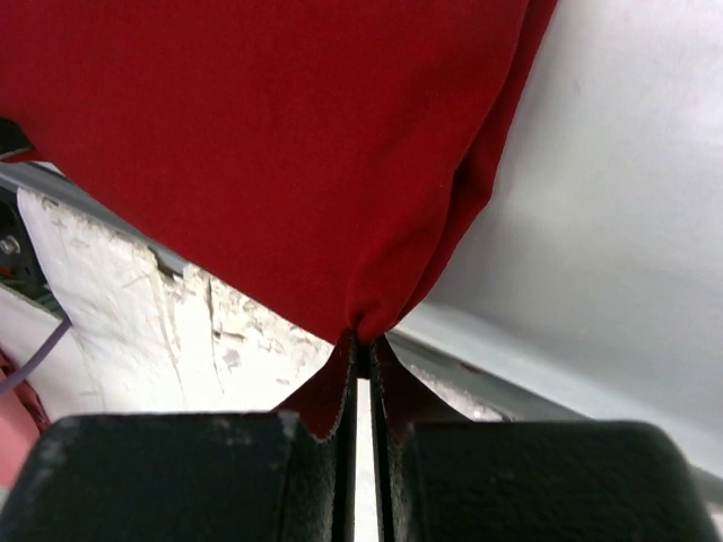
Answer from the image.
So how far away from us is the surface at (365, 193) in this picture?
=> 144mm
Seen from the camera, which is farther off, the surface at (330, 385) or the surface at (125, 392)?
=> The surface at (125, 392)
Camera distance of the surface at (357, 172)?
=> 143mm
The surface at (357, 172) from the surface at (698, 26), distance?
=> 93mm
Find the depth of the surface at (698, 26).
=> 102mm
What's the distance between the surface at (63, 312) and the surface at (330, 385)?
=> 336mm
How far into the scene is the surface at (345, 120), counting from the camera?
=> 139mm
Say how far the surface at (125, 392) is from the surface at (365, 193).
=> 307mm
